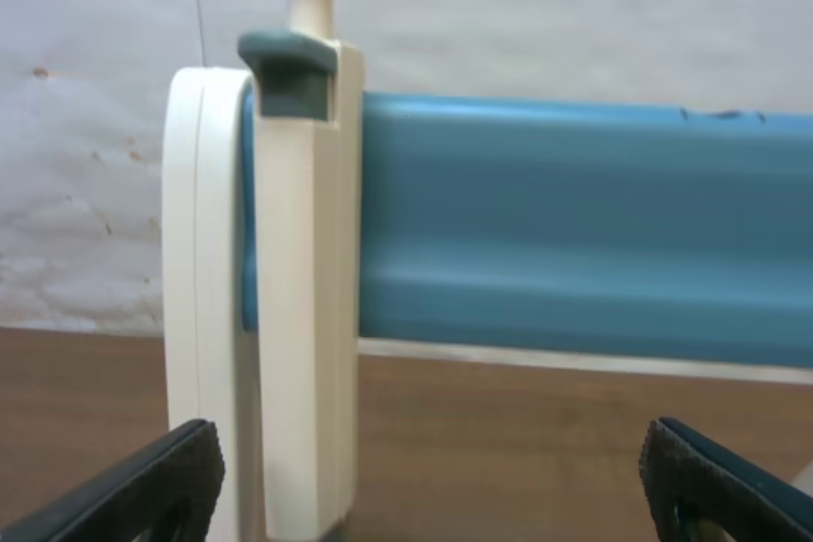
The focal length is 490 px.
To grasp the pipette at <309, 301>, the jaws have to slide left.
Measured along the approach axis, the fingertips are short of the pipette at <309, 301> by 3 cm.
